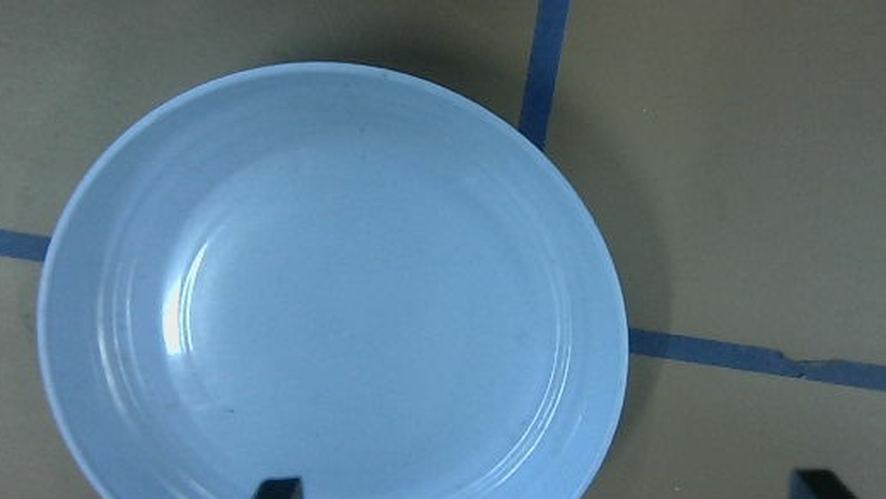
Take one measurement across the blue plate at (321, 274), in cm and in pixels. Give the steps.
True size ≈ 19.6 cm
Edge pixels: (52, 246), (616, 420)
Apparent size = √((616 − 52)² + (420 − 246)²) = 590 px
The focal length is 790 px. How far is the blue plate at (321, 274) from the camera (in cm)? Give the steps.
Distance from the camera = focal length × true size ÷ apparent size = 790 × 19.6 ÷ 590 = 26.2 cm
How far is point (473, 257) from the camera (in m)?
0.277
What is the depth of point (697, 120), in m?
0.270
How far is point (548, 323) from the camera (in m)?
0.280
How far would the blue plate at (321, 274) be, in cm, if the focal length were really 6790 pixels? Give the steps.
Distance from the camera = focal length × true size ÷ apparent size = 6790 × 19.6 ÷ 590 = 225.6 cm
